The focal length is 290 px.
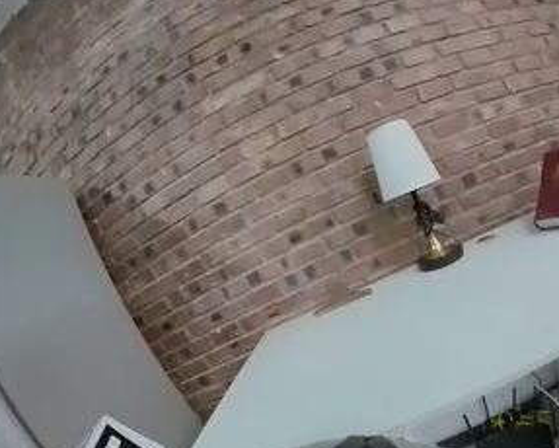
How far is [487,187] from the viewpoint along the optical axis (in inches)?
29.74

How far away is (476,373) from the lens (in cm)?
25.1

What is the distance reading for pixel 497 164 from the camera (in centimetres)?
74.7

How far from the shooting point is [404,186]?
2.141 feet

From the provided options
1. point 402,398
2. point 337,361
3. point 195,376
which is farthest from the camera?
point 195,376

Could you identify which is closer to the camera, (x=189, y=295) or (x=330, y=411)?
(x=330, y=411)

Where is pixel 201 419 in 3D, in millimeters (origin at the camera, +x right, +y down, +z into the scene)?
(-335, 708, 982)

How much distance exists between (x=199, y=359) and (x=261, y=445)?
0.697m

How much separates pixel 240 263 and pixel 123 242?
42.4 centimetres

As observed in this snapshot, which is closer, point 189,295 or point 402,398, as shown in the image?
point 402,398

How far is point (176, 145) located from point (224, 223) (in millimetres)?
291

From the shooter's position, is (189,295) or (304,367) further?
(189,295)

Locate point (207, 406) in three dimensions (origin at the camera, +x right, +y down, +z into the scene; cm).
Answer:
(-30.0, 64.5, 97.7)

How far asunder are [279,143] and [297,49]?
0.291 metres

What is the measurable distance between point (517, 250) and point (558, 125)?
0.582m

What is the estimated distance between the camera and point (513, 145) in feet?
2.405

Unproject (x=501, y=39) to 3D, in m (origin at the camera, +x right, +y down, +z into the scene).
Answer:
(0.645, -0.641, 0.729)

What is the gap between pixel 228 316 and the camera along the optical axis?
0.941 m

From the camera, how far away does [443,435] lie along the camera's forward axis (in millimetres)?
729

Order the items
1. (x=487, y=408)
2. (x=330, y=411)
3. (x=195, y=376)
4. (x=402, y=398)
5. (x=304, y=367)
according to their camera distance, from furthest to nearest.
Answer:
(x=195, y=376) → (x=487, y=408) → (x=304, y=367) → (x=330, y=411) → (x=402, y=398)

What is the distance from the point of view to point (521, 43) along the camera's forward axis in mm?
713

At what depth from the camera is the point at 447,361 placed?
30.4 centimetres

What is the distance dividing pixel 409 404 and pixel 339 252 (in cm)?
60.5
